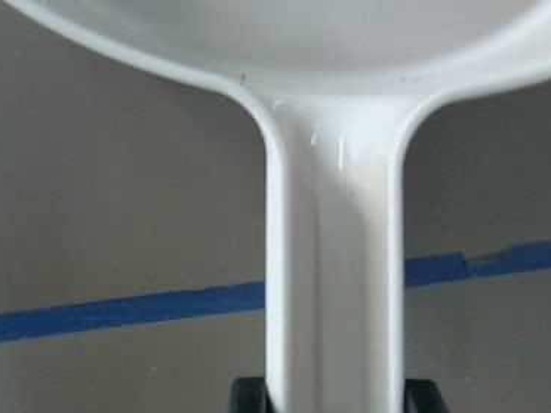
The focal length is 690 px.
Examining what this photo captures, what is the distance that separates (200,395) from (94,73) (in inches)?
4.48

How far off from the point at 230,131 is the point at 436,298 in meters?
0.091

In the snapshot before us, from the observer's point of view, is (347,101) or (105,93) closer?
(347,101)

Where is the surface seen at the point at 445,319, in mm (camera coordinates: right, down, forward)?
(60, 40, 241)

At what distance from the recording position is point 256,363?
0.785 feet

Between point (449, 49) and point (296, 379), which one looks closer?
point (296, 379)

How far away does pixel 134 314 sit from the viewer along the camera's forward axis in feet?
0.769

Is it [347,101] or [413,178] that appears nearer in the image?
[347,101]

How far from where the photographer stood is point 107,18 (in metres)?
0.212

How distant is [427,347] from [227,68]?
118mm

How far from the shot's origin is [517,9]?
8.76 inches

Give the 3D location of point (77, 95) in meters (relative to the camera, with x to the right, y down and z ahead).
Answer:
(-0.062, -0.035, 0.223)

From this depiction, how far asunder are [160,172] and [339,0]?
0.257ft

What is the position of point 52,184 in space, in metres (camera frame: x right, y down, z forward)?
(-0.072, -0.007, 0.227)

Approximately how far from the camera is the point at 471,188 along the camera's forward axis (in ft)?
0.771

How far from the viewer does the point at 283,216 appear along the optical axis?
0.153 meters

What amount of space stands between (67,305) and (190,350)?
4.4 cm

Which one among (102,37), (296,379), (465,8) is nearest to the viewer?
(296,379)

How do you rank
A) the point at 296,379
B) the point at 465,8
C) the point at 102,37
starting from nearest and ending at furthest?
the point at 296,379 → the point at 102,37 → the point at 465,8

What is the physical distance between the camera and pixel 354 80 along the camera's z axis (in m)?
0.197

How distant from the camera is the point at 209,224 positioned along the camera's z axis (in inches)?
9.11

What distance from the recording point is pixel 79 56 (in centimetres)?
22.1

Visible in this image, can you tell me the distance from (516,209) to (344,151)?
0.100 metres
